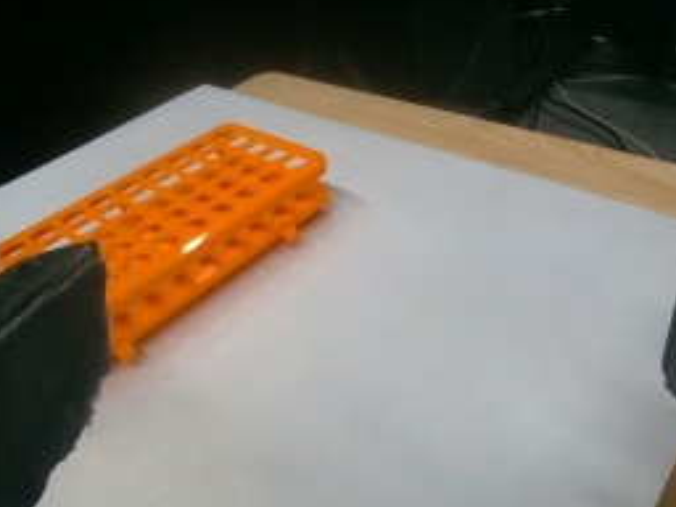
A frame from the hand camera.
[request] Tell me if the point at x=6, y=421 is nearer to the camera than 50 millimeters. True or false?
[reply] false
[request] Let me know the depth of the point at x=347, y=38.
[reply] 1644 millimeters
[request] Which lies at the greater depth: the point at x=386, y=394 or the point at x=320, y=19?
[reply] the point at x=320, y=19
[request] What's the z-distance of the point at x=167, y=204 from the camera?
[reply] 400 millimeters
